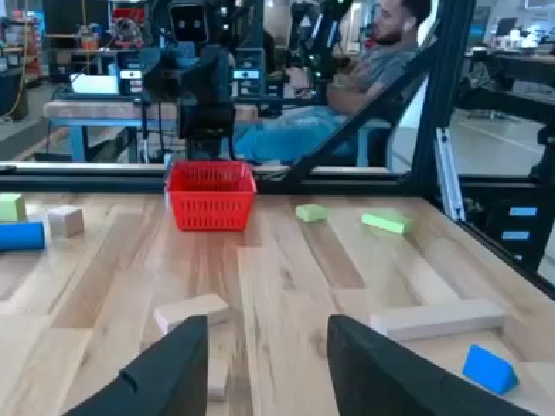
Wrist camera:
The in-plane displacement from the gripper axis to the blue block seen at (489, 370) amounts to 0.181 m right and 0.139 m down.
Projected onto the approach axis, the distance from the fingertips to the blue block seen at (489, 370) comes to 0.196 m.
